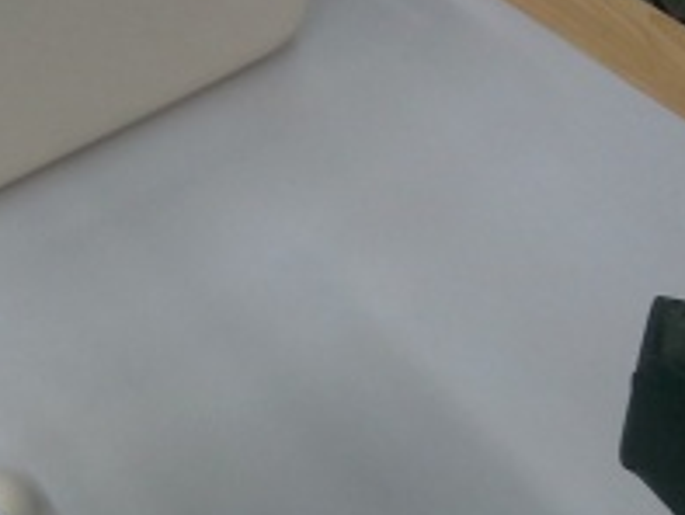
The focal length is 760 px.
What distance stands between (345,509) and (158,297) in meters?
0.097

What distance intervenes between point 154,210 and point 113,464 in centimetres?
10.3

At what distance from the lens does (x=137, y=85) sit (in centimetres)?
28.4

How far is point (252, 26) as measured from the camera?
1.022 ft

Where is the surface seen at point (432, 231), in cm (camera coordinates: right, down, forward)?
(3.4, -1.0, 30.6)

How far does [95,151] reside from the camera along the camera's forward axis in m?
0.298

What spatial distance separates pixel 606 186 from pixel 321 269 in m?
0.132

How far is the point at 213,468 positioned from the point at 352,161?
5.68 inches

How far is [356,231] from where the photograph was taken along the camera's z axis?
299mm

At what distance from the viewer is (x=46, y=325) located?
24.9 cm

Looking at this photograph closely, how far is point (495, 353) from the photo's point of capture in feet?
0.913

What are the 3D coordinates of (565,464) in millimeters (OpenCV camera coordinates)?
(71, 68, 258)

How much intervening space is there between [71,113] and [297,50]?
0.125 m

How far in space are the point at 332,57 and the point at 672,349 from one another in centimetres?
29.2

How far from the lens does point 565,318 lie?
11.53 inches

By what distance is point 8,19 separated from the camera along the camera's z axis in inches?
8.60

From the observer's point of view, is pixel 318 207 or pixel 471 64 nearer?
pixel 318 207

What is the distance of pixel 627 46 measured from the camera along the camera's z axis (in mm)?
435

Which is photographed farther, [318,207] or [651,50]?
[651,50]

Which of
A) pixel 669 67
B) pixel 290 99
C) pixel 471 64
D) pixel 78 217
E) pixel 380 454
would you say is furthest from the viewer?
pixel 669 67

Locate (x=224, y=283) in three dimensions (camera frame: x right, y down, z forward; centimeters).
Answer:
(-4.4, 1.0, 27.3)

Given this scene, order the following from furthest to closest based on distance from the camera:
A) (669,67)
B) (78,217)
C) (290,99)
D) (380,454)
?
(669,67), (290,99), (78,217), (380,454)
